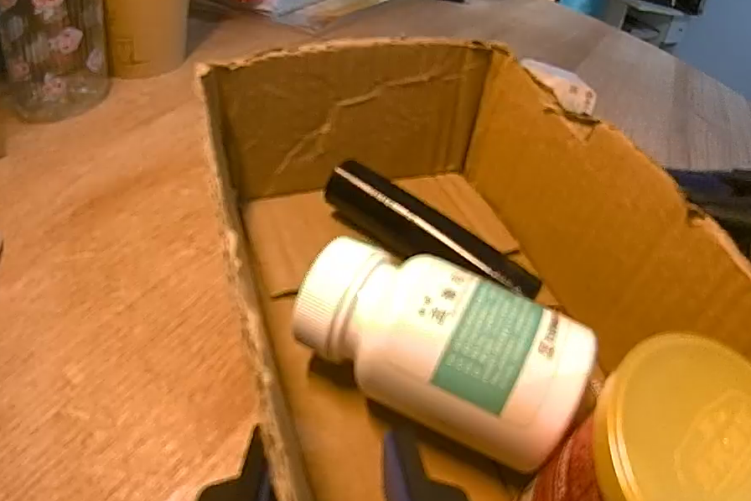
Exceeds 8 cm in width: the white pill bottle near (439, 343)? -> No.
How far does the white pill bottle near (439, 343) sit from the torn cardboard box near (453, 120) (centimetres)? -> 13.1 cm.
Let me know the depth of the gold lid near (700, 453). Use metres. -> 0.074 m.
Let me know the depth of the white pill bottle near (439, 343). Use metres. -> 0.118 m.
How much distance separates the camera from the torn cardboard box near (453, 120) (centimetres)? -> 20.7 cm.
